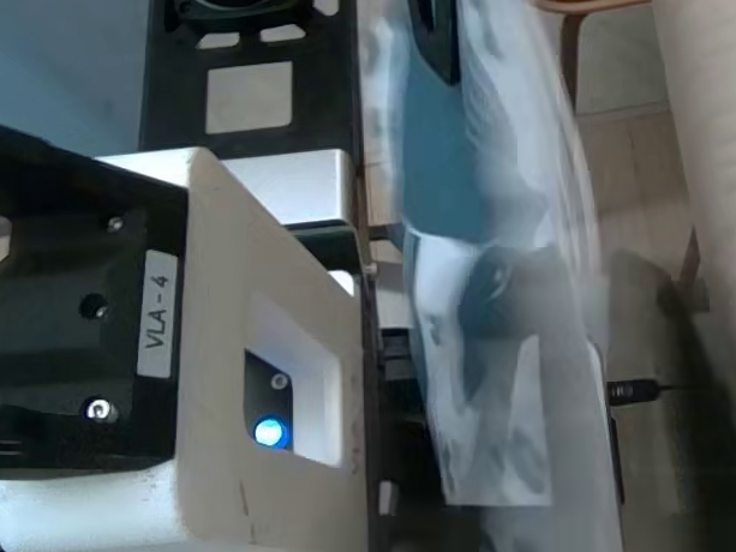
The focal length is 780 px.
If you stretched a string from point 640,42 straight to point 132,543, how long would it be? Give it in centimeters. Number only.
122.1
Can you measure point 9,171 to point 30,459? Give it in centimeters. Number only.
8.4
distance camera point 132,543
Give it in centimeters. Number only.
25.8
Can you tell me whether point 9,171 or point 640,42 is closer to the camera?
point 9,171
ok so point 346,498 and point 30,459, which one is further away from the camera in this shot
point 346,498
How far does the camera sit from point 75,114? Give it in centimeters. Number only.
116.3
Checking: how far is point 199,399 from my camera right now? Give it in centimeters. Number only.
27.3
How far is point 199,399 located from point 75,114? Give it in centimeters. Number only.
98.6
